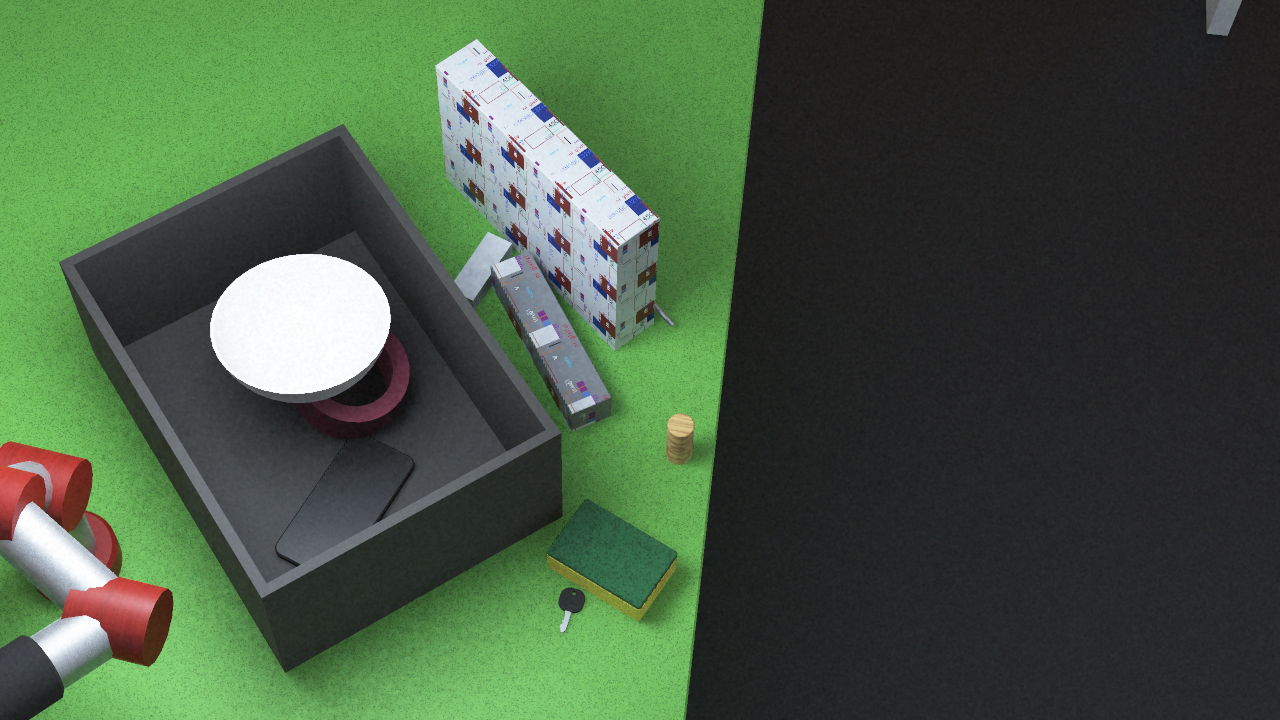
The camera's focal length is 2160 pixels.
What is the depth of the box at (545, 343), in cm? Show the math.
Actual size ≈ 4.9 cm
Opposite edges: (529, 352), (572, 329)
Size in the image = sqrt((572 - 529)^2 + (352 - 329)^2) = 49 px
Depth = focal length * actual size / size in the image = 2160 * 4.9 / 49 = 216.0 cm
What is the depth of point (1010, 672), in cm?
267.4
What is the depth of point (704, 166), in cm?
228.2
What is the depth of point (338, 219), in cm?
219.4
